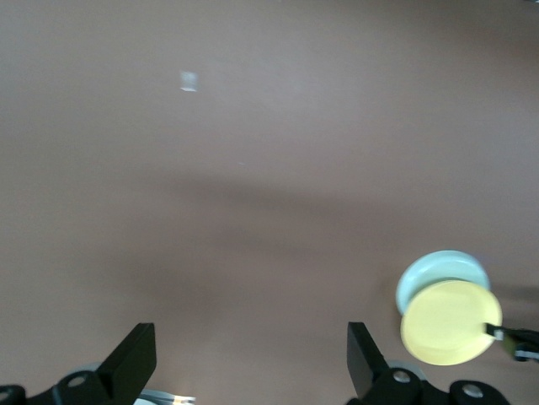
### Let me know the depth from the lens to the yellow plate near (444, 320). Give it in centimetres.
63.9 cm.

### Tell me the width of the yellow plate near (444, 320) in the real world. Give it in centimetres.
19.4 cm.

